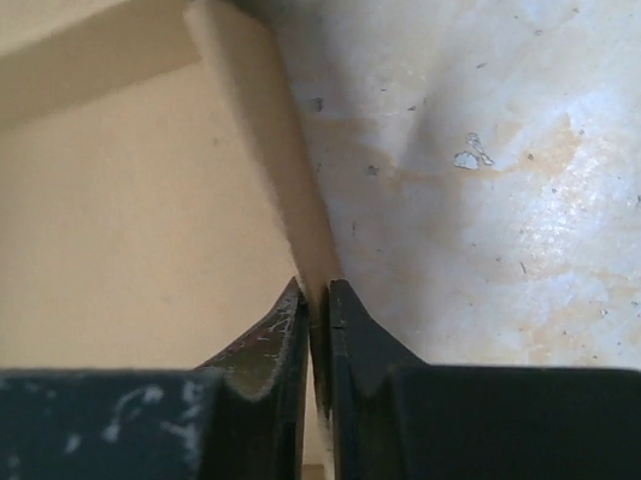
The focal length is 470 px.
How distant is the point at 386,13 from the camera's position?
150 millimetres

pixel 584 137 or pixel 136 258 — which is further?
pixel 136 258

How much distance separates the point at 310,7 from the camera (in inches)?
6.16

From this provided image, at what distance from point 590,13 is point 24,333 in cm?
27.0

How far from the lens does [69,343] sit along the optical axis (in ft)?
0.75

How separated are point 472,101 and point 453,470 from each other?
5.58 inches

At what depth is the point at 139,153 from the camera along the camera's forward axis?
183 millimetres

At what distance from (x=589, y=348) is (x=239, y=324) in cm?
13.6

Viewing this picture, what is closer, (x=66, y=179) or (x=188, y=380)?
(x=188, y=380)

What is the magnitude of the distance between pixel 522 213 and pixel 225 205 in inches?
4.25

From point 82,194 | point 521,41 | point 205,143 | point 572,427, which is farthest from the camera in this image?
point 82,194

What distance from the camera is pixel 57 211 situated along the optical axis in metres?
0.20

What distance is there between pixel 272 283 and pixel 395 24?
105 mm

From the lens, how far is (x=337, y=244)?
18.3 centimetres

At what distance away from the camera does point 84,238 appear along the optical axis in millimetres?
204

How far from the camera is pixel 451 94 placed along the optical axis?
15.3cm

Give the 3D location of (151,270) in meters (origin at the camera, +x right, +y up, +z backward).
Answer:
(-0.072, -0.013, -0.202)

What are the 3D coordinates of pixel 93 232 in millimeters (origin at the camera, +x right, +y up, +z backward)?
(-97, 3, -202)

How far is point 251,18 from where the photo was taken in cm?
14.7

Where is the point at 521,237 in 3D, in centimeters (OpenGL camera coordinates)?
(7.0, 0.1, -16.2)

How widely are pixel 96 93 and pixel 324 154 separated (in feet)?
0.29

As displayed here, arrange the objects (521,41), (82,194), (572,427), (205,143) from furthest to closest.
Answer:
(82,194), (205,143), (521,41), (572,427)

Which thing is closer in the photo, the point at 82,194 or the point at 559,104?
the point at 559,104
